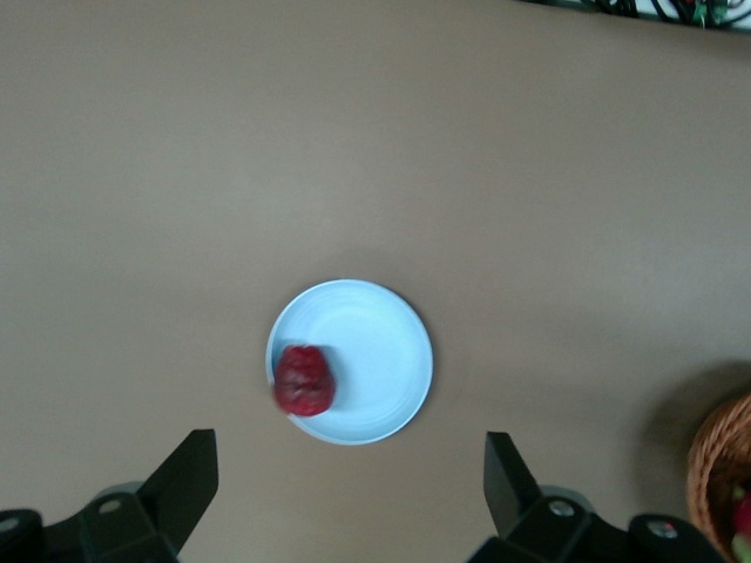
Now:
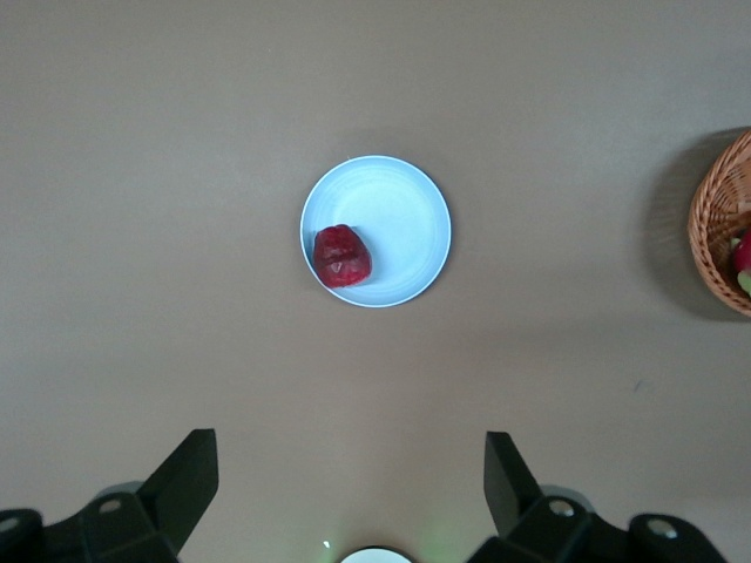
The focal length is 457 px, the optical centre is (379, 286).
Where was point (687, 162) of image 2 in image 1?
[704, 382]
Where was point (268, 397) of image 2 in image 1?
hidden
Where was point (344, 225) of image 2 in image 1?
[315, 348]
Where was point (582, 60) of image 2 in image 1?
[617, 243]
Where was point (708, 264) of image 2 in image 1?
[702, 513]
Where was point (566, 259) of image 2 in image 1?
[547, 447]
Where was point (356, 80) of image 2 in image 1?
[372, 196]
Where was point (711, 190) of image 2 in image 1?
[725, 434]
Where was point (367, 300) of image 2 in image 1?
[321, 430]
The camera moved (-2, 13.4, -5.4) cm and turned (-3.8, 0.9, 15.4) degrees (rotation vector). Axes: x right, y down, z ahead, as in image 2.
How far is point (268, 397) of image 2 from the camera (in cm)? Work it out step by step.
In image 1: hidden, so can't triangulate
Depth ≈ 66.8 cm
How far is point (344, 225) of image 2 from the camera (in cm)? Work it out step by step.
In image 1: (315, 348)
Lens distortion: small
With the camera's turn undone = (315, 348) rotated by (3.8, -0.9, -15.4) degrees = (323, 333)
Shift in y = 333 - 225 = 108 px
Pixels from centre = 333 - 286 = 47 px
Depth = (focal length · move down - pixels from centre · move ahead) / shift = (457 · 13.4 - 47 · (-5.4)) / 108 = (6123.8 - (-253.8)) / 108 = 6377.6 / 108 = 59.1 cm
